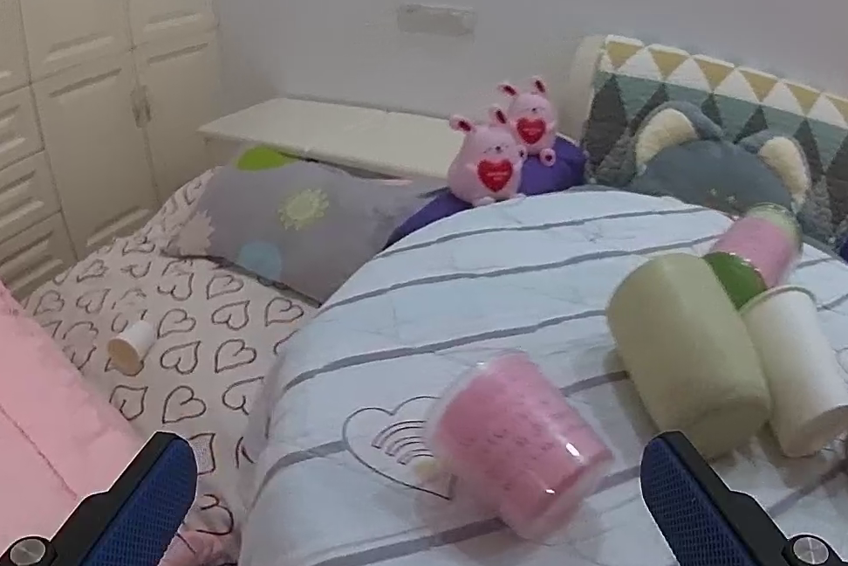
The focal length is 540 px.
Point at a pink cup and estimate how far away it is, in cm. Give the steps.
Position in the image: (502, 430)
Endpoints: (469, 490), (565, 399)
Apparent size = sqrt((565 - 469)^2 + (490 - 399)^2) = 132 px
Physical size ≈ 5.9 cm
Distance from the camera = focal length * physical size / apparent size = 540 * 5.9 / 132 = 24.1 cm
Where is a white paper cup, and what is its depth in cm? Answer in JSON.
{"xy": [811, 410], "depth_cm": 23.1}
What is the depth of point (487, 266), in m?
0.423
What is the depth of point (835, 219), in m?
0.862
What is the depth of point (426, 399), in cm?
30.2
